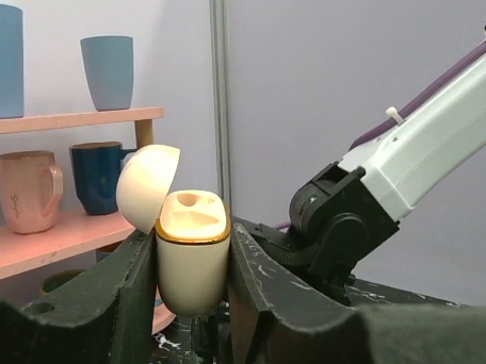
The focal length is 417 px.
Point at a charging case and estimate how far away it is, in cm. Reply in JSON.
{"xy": [193, 264], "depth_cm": 11.6}
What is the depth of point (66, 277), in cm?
64.8
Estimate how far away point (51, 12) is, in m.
0.737
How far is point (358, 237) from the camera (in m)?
0.311
